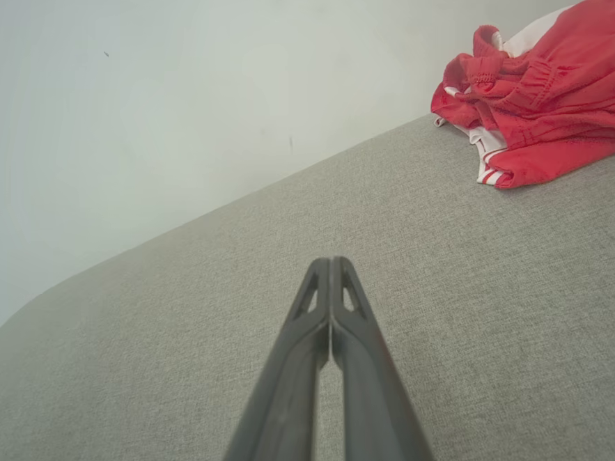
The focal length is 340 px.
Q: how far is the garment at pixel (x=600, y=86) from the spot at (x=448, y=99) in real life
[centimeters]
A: 14.4 cm
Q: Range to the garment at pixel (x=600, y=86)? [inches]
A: 7.6 in
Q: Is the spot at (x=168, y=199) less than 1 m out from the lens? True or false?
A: true
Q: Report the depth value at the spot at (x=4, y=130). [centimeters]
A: 64.6 cm
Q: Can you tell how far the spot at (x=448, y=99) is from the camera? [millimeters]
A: 325 mm
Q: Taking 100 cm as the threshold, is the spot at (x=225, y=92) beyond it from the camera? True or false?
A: false
